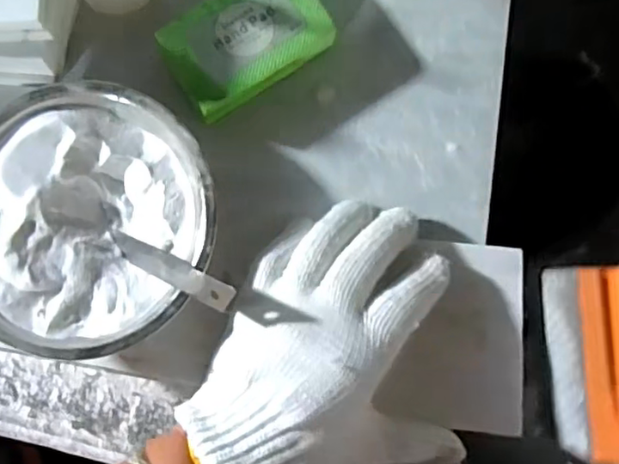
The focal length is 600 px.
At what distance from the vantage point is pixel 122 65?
1.215 ft

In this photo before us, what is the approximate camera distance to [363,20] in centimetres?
37.9

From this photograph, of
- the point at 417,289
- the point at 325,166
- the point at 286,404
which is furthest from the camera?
the point at 325,166

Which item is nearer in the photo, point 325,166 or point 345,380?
point 345,380

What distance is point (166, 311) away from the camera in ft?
1.02

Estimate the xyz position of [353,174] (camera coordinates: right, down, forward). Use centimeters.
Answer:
(2.4, -3.6, 37.2)

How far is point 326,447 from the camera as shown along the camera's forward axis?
0.32 m

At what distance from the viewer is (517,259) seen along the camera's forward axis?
367mm

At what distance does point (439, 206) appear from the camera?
14.84 inches

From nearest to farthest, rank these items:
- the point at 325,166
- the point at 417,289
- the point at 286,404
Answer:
the point at 286,404 < the point at 417,289 < the point at 325,166

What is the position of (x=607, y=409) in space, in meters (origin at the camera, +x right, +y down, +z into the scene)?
(0.139, 0.084, 0.330)

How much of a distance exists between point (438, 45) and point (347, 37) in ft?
0.18

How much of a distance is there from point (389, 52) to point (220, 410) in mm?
234

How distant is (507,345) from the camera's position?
14.11 inches

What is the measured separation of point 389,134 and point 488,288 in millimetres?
104

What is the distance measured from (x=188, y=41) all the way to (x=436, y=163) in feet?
0.54

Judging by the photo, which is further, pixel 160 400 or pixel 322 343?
pixel 160 400

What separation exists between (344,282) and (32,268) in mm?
168

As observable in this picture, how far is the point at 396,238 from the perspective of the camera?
34.0 centimetres

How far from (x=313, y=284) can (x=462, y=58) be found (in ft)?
0.57

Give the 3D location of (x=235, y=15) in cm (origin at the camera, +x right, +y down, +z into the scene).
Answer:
(-4.4, -12.7, 34.3)

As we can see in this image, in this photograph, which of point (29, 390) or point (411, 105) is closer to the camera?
point (29, 390)

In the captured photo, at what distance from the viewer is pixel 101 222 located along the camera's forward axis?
0.33m
